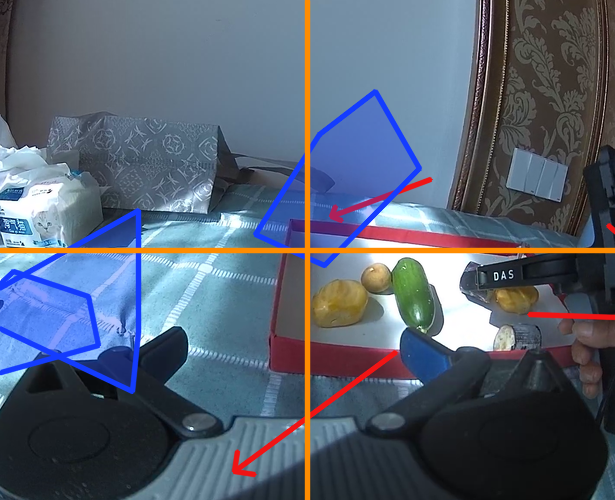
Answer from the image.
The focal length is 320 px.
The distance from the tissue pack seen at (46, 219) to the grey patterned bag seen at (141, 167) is 0.154 m.
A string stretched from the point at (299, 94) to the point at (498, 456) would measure 0.677 m.
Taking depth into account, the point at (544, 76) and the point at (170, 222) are 0.765 m apart.
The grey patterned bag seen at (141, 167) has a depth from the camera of 0.386 m.
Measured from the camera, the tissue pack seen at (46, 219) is 0.271 m away.
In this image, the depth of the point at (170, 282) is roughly 0.278 m.
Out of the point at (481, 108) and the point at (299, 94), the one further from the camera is the point at (299, 94).
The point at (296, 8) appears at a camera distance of 0.527 m.
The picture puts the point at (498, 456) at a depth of 0.043 m.
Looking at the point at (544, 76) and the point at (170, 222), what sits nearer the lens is the point at (170, 222).
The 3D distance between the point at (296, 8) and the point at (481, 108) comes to 0.420 m.
